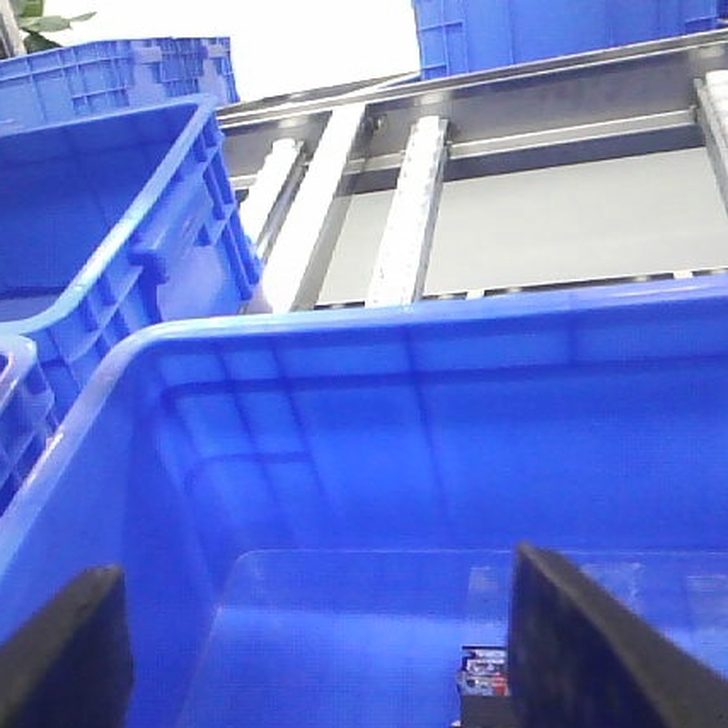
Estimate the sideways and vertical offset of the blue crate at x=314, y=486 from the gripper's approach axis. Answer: 0.3 cm right, 13.7 cm down
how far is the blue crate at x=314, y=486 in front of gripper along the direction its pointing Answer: about 30.7 cm
